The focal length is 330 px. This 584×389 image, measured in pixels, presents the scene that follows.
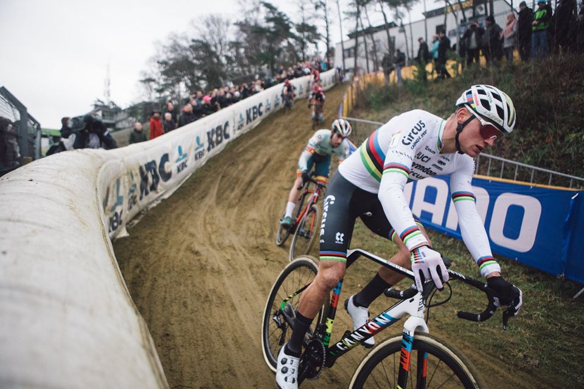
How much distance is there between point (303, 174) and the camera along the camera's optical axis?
17.9 feet

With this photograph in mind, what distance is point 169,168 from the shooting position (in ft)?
29.1

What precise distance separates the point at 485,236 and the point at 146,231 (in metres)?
5.89

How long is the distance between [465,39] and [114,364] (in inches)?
494

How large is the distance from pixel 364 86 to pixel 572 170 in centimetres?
1122

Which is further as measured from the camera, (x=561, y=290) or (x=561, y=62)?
(x=561, y=62)

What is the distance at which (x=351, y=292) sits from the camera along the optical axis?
4629 mm

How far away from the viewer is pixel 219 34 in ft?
129

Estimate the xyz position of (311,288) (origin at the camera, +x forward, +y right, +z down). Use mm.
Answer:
(2543, 150, 733)

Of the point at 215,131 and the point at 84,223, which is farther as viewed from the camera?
the point at 215,131

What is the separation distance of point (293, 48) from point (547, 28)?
31897mm

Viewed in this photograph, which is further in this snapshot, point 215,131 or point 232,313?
point 215,131

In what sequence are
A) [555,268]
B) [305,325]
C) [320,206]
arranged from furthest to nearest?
[320,206] > [555,268] > [305,325]

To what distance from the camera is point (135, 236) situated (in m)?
6.10

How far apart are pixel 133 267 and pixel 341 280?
357 centimetres

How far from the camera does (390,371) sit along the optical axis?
302cm

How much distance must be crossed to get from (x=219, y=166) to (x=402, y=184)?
962 cm

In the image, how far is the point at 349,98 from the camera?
15.2 meters

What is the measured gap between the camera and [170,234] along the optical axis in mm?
6324

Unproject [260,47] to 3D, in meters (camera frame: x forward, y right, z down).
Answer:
(38.81, -3.80, -17.50)

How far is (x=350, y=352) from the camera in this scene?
3344mm

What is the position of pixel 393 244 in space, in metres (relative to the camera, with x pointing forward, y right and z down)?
(6.09, 1.89, 0.94)

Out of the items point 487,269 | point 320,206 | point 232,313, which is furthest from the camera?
point 320,206
